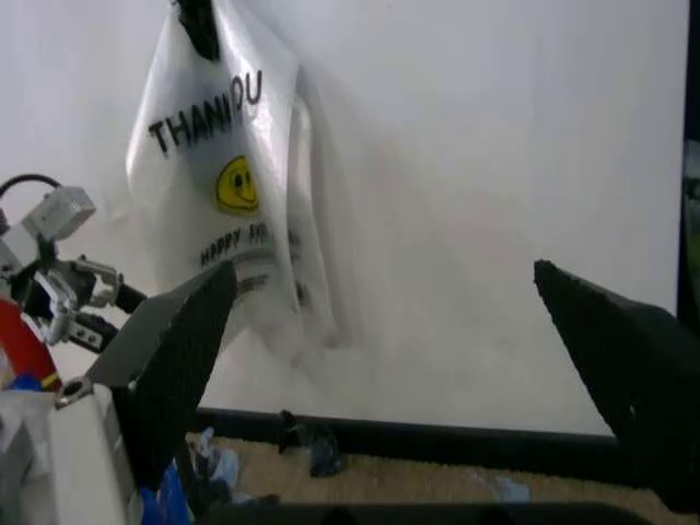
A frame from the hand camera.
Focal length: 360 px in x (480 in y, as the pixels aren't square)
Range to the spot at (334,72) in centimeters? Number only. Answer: 44.9
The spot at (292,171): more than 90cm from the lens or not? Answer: no
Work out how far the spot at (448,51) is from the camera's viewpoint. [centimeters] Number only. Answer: 39.4
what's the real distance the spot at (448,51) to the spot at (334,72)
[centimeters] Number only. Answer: 14.1
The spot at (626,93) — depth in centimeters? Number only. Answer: 34.6
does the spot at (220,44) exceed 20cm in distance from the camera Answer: yes
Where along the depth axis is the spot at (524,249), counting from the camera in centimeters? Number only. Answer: 42.1
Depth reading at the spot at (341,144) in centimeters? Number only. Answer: 47.1
